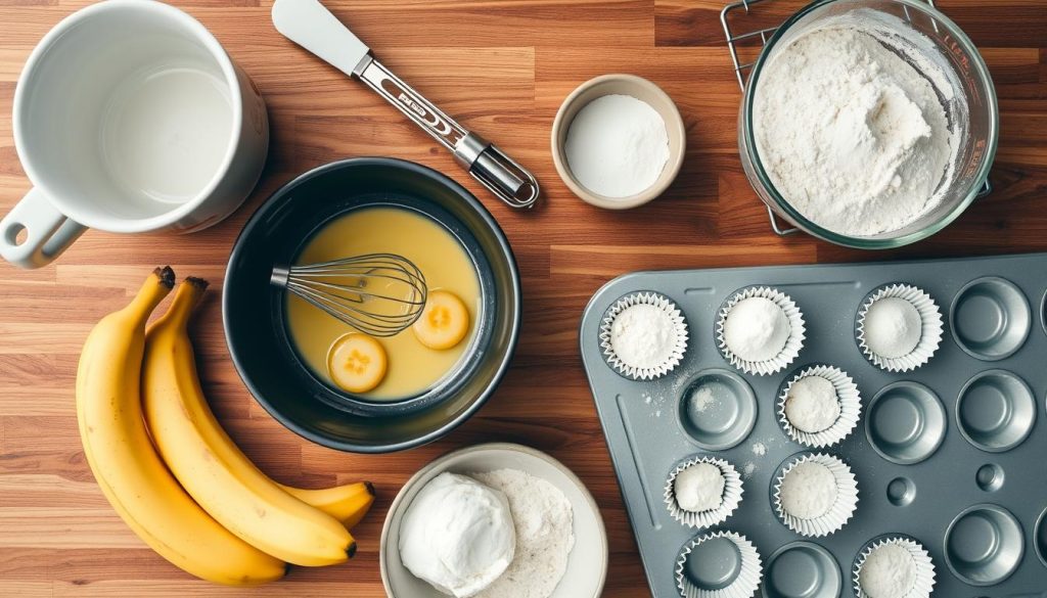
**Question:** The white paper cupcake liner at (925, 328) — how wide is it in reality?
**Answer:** 2.4 in wide.

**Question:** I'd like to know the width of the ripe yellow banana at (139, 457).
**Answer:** I'd say 1.7 in.

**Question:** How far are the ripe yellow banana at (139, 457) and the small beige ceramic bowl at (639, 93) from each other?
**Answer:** roughly 16.3 in

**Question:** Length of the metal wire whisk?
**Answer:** Best guess, 4.2 in.

